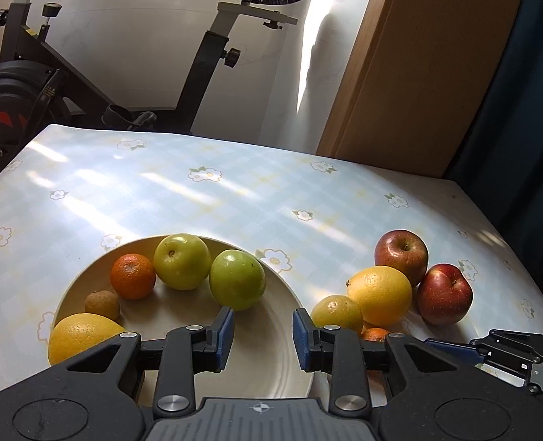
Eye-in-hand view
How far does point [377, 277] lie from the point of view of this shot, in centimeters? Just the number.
25.5
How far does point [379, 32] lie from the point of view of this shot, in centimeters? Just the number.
41.2
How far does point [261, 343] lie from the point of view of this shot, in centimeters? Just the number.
22.7
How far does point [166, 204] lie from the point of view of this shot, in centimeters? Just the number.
33.0
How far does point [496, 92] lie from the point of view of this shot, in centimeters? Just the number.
48.8
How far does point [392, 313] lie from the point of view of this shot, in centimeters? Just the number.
24.5
